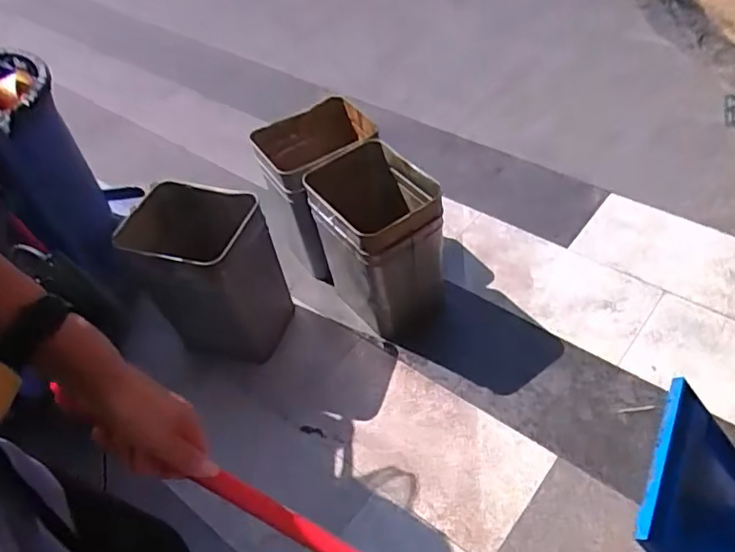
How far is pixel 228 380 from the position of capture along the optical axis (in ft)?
4.935

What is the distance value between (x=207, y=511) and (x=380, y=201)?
2.762 ft

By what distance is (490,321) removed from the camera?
154.3cm

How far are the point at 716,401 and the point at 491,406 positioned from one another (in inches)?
21.40

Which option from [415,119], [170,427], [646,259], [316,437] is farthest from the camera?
[415,119]

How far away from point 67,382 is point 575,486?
108.7cm

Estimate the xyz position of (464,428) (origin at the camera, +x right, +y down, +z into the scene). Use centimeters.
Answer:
(23.5, 36.9, 136.8)

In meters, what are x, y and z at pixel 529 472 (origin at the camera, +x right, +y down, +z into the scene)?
(0.364, 0.441, 1.259)

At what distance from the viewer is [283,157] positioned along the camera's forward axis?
1.762m

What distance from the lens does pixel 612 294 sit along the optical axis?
60.96 inches

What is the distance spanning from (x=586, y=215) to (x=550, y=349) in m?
0.629

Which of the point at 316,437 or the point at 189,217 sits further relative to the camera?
the point at 189,217

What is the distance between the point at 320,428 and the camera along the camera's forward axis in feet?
4.681

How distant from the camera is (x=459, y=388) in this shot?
1433 mm

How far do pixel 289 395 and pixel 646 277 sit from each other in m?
1.030

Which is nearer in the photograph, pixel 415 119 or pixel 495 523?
pixel 495 523

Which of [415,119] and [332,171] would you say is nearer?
[332,171]

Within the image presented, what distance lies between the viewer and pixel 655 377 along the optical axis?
1.391 meters

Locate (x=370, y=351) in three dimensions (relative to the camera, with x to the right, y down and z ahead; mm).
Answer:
(10, 206, 1550)

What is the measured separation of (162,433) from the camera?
481 mm

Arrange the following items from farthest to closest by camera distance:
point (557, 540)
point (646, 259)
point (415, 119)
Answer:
point (415, 119), point (646, 259), point (557, 540)

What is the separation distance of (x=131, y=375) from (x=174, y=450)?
7.3 centimetres

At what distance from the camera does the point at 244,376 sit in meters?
1.532
